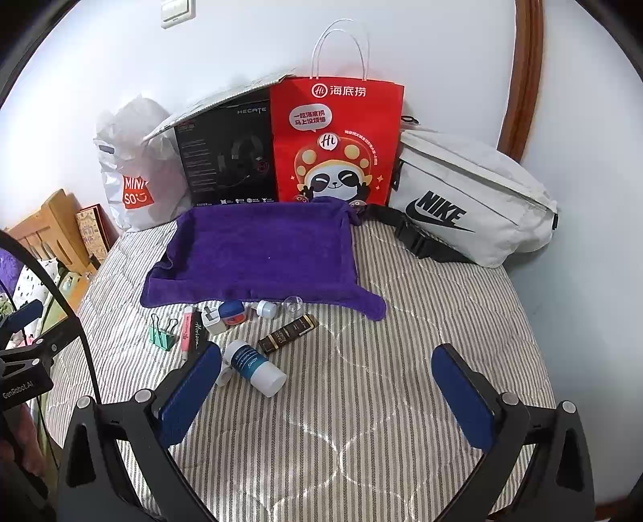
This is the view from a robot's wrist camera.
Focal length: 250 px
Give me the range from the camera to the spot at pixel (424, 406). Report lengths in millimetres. 255
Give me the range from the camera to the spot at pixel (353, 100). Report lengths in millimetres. 348
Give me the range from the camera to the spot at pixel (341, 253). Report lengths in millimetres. 403
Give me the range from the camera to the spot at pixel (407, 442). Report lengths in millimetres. 226
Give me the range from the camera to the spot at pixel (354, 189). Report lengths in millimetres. 473
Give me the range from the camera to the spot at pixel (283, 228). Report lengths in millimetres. 467
